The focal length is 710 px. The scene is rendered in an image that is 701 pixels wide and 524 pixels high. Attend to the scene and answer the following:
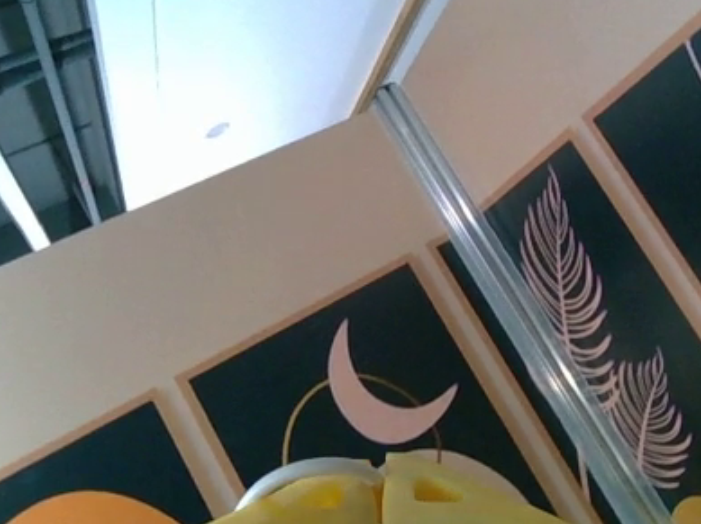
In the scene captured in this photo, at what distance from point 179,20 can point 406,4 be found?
1.28 m

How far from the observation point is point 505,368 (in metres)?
0.91

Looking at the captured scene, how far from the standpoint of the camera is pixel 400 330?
2.907 ft

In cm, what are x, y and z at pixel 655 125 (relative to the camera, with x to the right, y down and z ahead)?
(26.7, -12.0, 61.4)

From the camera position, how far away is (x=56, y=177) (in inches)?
187.99

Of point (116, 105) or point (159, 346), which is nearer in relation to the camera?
point (159, 346)

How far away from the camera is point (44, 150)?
4.42 m

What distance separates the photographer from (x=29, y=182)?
183.46 inches

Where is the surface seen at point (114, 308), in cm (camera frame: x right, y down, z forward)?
(-26.5, 5.2, 80.6)

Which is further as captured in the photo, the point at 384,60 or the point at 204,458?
the point at 384,60

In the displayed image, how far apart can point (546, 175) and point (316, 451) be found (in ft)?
1.33

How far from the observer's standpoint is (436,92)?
2.899 ft

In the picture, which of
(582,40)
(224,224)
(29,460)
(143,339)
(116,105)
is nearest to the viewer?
(582,40)

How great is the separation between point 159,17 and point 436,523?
8.531ft

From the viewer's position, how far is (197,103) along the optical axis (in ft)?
10.33

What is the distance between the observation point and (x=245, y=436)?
808mm

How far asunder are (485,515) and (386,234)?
84.4 cm

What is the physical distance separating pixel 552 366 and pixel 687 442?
0.18 meters

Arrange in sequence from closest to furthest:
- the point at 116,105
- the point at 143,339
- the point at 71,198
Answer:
the point at 143,339 < the point at 116,105 < the point at 71,198

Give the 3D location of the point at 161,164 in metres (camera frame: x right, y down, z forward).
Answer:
(-0.933, -0.482, 3.514)

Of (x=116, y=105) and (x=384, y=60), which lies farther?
(x=384, y=60)

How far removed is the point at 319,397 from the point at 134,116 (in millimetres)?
2416

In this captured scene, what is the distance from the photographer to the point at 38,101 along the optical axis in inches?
155.51
